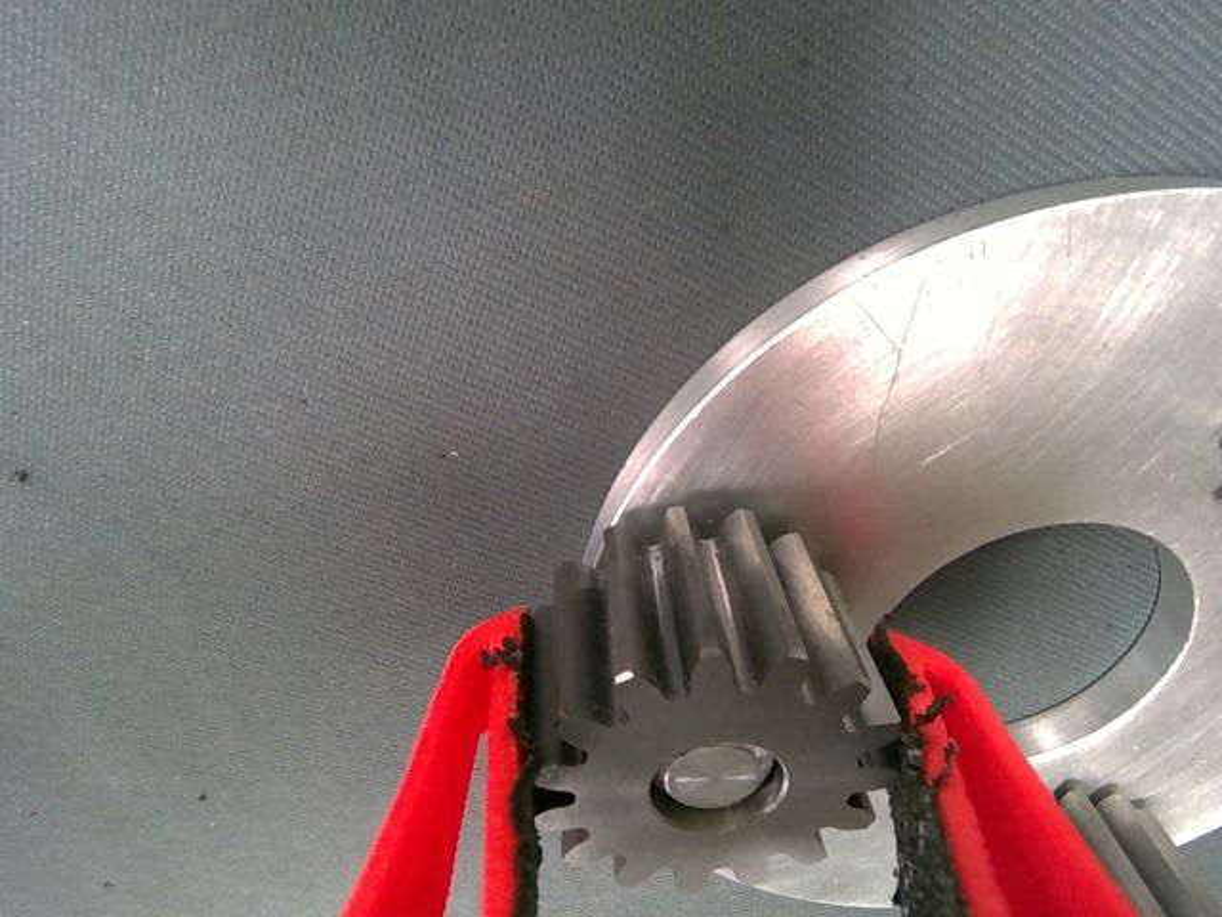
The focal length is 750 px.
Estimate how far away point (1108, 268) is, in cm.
8.4
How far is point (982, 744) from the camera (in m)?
0.072
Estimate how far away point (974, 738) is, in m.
0.073
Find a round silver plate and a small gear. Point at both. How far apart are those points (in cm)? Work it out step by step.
Round silver plate: at (1003, 371), depth ≈ 9.0 cm
Small gear: at (715, 715), depth ≈ 7.6 cm
Difference across the image ≈ 5.2 cm
Depth difference = 9.0 − 7.6 = 1.4 cm
Straight-line distance = √(difference across the image² + depth difference²) = √(5.2² + 1.4²) = 5.4 cm
